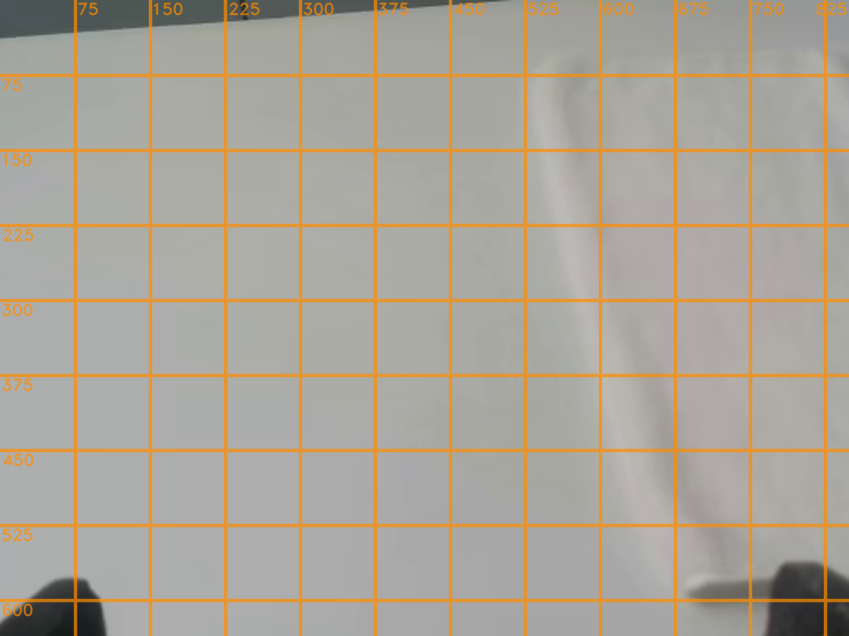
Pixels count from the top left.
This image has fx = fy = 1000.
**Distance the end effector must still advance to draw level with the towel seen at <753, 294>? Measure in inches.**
The towel seen at <753, 294>: 14.7 inches.

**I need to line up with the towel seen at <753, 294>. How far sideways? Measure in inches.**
Around 6.9 inches right.

